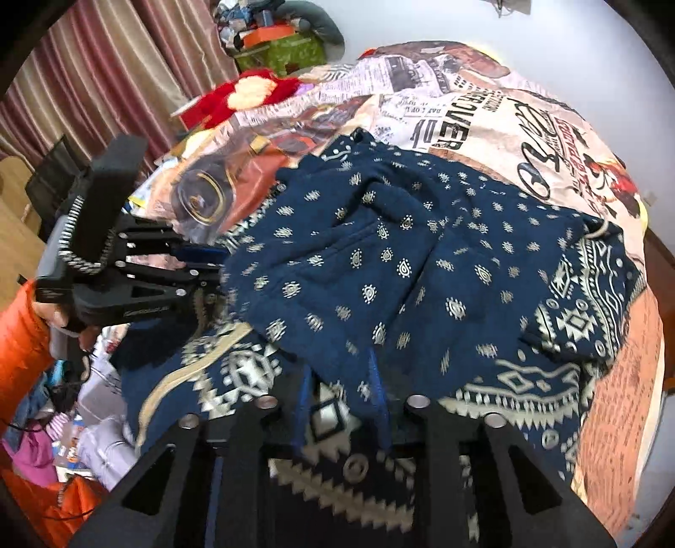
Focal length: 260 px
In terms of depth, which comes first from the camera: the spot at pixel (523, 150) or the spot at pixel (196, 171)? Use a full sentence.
Depth-wise, of the spot at pixel (523, 150) and the spot at pixel (196, 171), the nearer is the spot at pixel (523, 150).
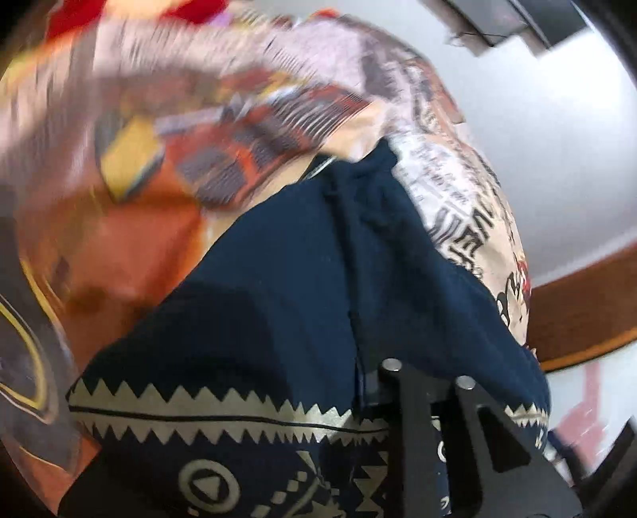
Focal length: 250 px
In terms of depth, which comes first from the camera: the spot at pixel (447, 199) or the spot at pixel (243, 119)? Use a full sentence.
Depth-wise, of the spot at pixel (447, 199) and the spot at pixel (243, 119), the nearer is the spot at pixel (243, 119).
